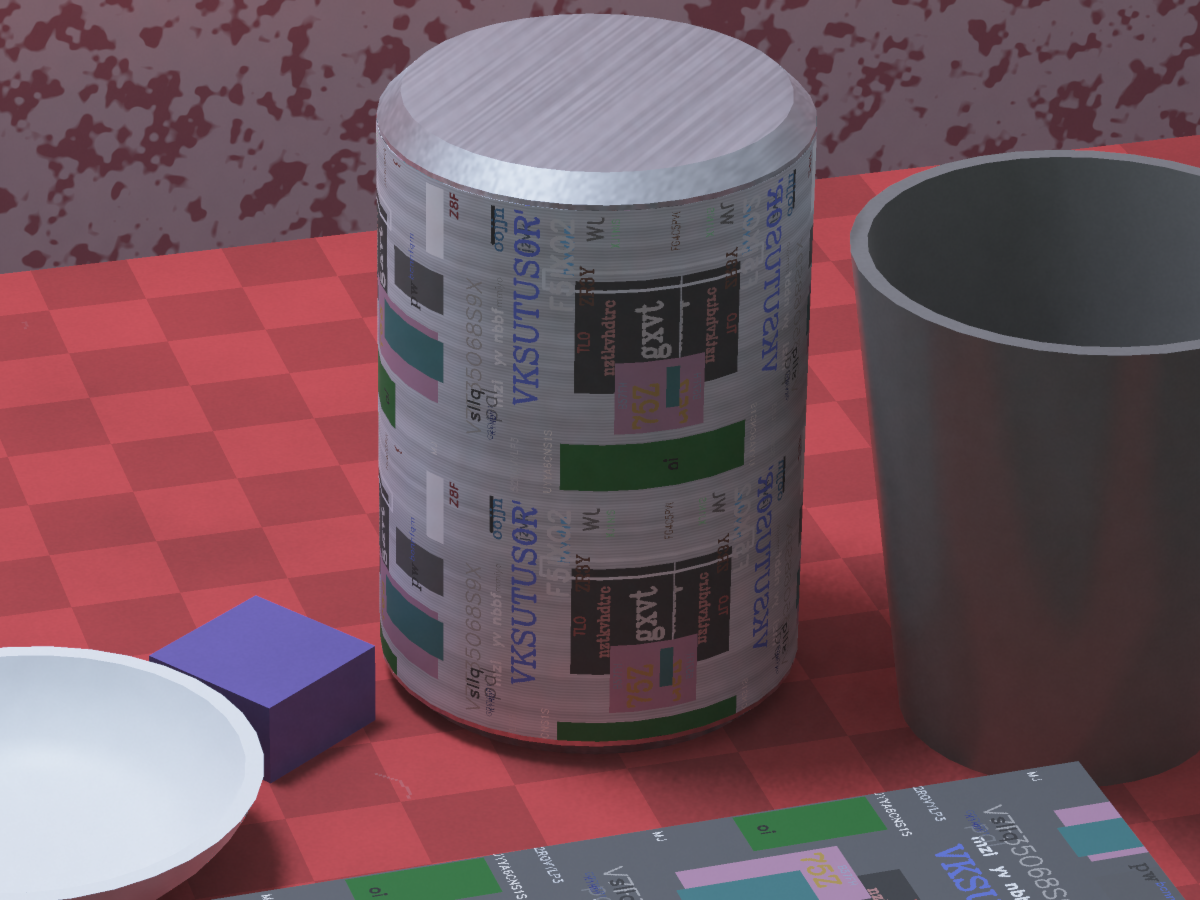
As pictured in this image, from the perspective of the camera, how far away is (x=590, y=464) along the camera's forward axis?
0.83 m

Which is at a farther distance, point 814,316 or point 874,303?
point 814,316

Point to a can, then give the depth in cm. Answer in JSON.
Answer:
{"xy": [592, 378], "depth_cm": 81.9}

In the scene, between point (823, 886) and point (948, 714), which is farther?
point (948, 714)

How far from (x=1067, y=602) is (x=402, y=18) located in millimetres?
335

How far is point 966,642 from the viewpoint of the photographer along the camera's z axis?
84.0 cm

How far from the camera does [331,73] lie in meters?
1.11

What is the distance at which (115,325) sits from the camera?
1.00m

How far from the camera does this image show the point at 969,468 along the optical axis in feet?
2.69

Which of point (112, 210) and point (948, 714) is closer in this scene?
point (948, 714)

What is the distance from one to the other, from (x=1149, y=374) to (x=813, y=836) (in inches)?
3.66

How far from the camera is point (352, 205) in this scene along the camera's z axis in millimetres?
1132

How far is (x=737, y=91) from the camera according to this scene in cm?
83.5

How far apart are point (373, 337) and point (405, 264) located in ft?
0.56

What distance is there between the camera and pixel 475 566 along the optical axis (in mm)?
842

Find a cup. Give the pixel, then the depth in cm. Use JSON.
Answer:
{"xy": [1039, 455], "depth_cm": 81.1}

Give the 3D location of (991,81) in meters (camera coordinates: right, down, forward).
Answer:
(0.092, -0.086, 1.167)

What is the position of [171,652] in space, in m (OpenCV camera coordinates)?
(-0.074, 0.035, 0.857)

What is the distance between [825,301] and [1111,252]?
0.496ft
